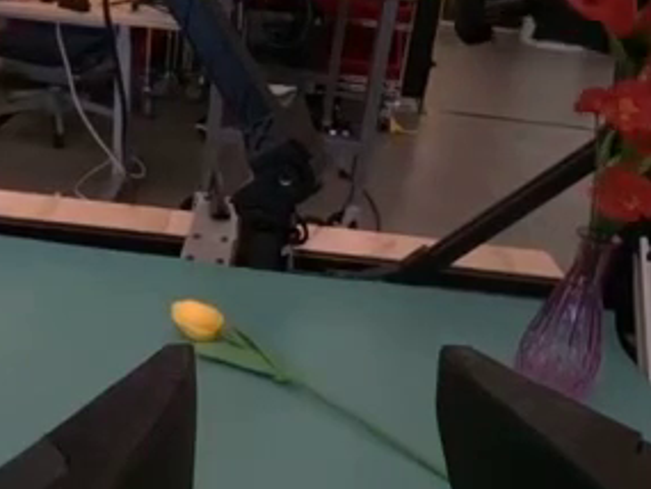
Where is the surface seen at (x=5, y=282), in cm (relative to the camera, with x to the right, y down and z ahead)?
(-31.2, 3.7, 69.4)

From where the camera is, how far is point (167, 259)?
0.772 m

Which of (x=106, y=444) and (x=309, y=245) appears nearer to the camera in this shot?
(x=106, y=444)

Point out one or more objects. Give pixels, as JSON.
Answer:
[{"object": "clear purple glass vase", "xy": [572, 316]}]

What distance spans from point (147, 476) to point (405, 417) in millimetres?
548

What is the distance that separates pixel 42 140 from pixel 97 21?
1.112 meters

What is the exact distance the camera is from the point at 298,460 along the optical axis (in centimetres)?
53.8

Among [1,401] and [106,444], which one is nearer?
[106,444]

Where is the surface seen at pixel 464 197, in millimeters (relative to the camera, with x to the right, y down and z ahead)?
(651, -221, 3599)

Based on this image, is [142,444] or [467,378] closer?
[142,444]

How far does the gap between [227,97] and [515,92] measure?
16.853 feet

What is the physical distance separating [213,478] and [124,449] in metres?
0.467

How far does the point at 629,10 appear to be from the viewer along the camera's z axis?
49.3 cm

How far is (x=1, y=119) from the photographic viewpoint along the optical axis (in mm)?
3784

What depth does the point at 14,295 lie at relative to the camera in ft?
2.204

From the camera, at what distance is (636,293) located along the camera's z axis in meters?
0.751

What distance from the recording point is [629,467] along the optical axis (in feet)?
0.234

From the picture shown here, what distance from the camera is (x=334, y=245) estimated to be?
84.7cm
